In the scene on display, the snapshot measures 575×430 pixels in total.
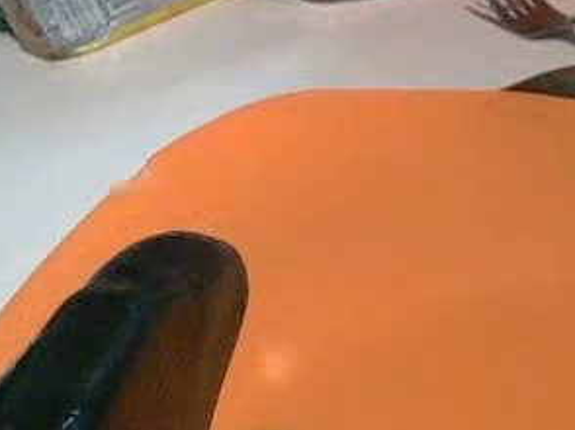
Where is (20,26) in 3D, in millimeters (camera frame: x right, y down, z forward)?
(-152, -110, 494)

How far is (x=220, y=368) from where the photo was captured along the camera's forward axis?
9.8 centimetres

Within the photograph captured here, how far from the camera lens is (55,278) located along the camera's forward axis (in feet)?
0.84

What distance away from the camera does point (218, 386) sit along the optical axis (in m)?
0.10

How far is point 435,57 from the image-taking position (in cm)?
35.0

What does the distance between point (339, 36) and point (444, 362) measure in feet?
0.82

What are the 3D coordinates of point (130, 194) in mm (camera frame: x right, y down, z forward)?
(-52, -7, 283)

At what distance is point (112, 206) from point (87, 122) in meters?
0.13

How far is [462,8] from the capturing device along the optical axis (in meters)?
0.39

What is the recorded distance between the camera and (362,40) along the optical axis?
39.0 centimetres

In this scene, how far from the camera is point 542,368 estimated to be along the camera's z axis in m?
0.17

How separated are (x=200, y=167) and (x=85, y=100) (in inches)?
6.40

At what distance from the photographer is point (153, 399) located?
78 millimetres

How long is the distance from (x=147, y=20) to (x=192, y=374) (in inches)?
17.01

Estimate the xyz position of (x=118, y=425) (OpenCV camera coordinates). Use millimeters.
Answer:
(-14, 18, 70)

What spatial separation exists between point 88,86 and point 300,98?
0.18 metres

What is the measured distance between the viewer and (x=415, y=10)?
1.315 ft
